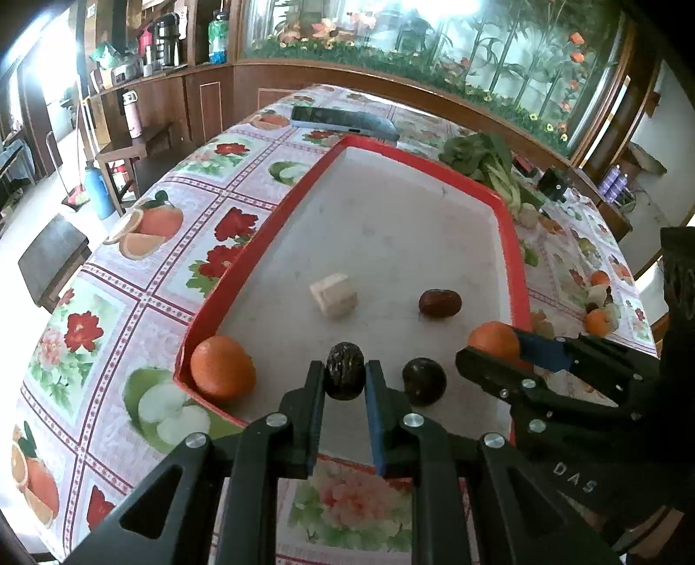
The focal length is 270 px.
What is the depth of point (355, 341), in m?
0.17
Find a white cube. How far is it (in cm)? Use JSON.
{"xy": [334, 296], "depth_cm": 15.3}
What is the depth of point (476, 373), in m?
0.13
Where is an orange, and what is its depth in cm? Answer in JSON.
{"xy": [222, 367], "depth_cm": 11.3}
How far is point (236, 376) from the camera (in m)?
0.12
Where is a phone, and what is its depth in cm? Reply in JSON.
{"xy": [343, 121], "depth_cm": 33.7}
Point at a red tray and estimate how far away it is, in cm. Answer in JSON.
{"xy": [243, 256], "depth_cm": 15.6}
